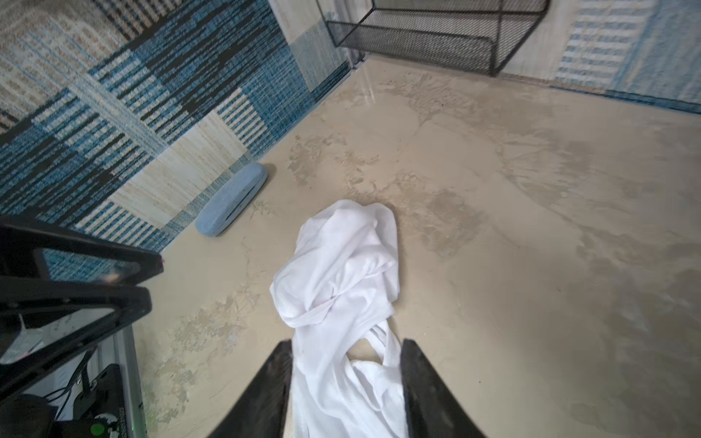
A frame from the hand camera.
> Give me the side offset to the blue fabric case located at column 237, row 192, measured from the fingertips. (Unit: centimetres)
19.1cm left
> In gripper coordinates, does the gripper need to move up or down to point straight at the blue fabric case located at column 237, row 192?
Down
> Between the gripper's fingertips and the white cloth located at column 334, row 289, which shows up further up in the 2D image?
The white cloth located at column 334, row 289
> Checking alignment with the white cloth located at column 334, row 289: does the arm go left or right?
Left
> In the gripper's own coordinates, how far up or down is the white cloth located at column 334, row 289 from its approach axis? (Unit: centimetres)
9.9cm down
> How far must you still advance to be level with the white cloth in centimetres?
Approximately 14.4cm
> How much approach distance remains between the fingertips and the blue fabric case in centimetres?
Approximately 35.5cm
